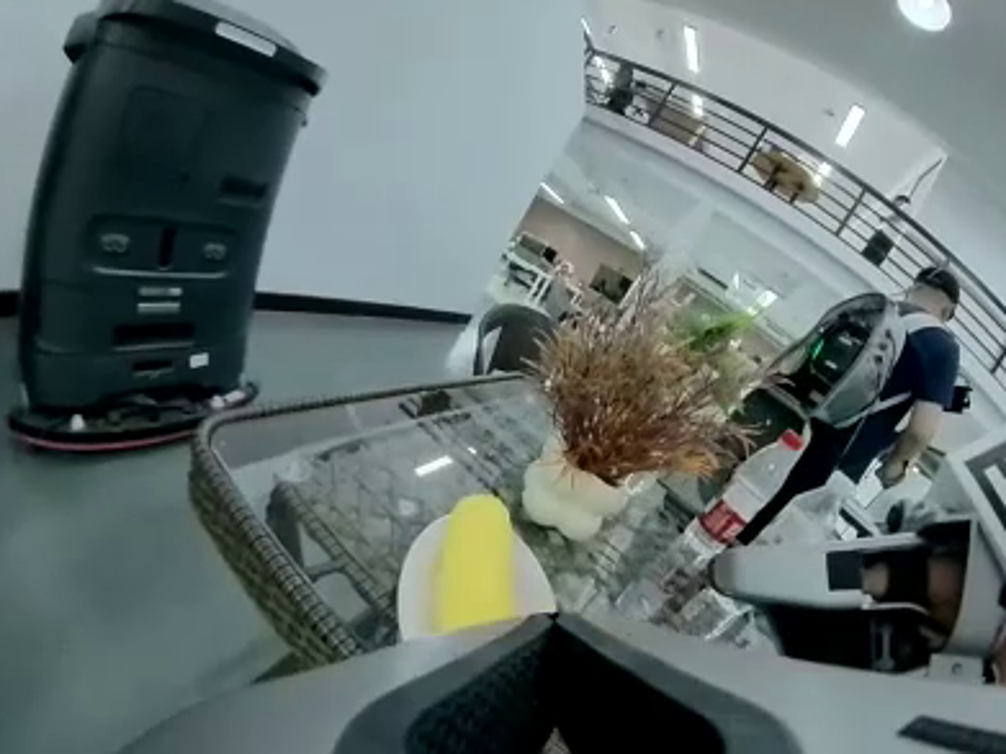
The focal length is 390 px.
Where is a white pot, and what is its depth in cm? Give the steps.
Position in the image: (567, 500)
Edges: (526, 473), (603, 520)
Apparent span = sqrt((603 - 526)**2 + (520 - 473)**2) = 90 px
Actual span ~ 9.5 cm
Depth = focal length * actual span / apparent span = 390 * 9.5 / 90 = 41.2 cm
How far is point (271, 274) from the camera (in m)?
1.55
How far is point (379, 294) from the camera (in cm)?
225.0
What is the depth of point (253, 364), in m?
1.28
